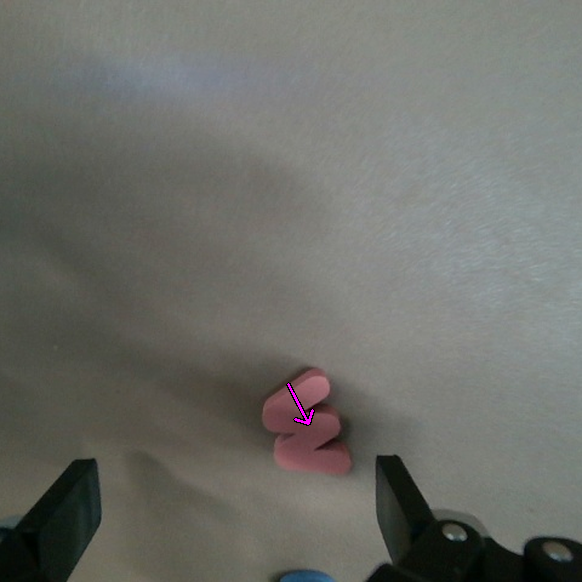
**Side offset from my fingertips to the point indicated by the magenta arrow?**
That's 23 mm right.

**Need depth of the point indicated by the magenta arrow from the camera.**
Roughly 153 mm.

